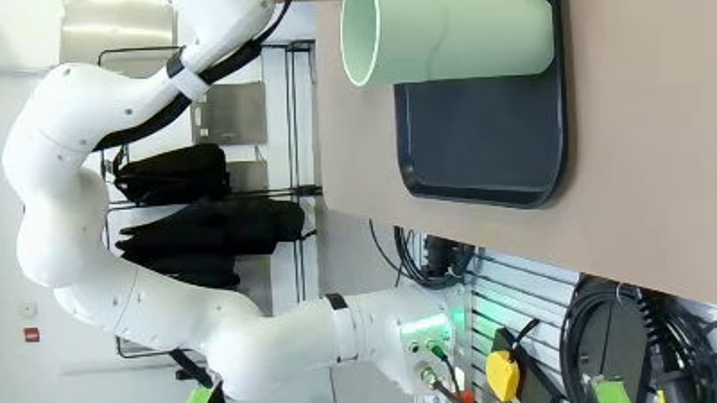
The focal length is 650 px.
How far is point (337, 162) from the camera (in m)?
1.088
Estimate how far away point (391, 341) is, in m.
0.996
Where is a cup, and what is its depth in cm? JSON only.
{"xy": [409, 27], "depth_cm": 43.9}
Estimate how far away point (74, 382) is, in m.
3.852
